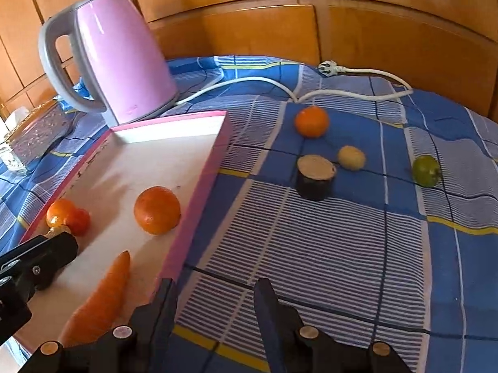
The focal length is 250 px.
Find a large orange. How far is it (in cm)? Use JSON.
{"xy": [158, 213], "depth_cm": 19.2}
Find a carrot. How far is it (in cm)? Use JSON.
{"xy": [92, 320], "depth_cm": 13.6}
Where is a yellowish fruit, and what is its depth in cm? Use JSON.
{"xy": [350, 156], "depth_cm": 21.4}
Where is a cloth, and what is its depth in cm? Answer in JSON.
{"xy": [350, 259], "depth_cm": 16.5}
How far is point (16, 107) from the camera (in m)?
0.89
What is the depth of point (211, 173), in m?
0.23
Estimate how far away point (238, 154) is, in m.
0.27
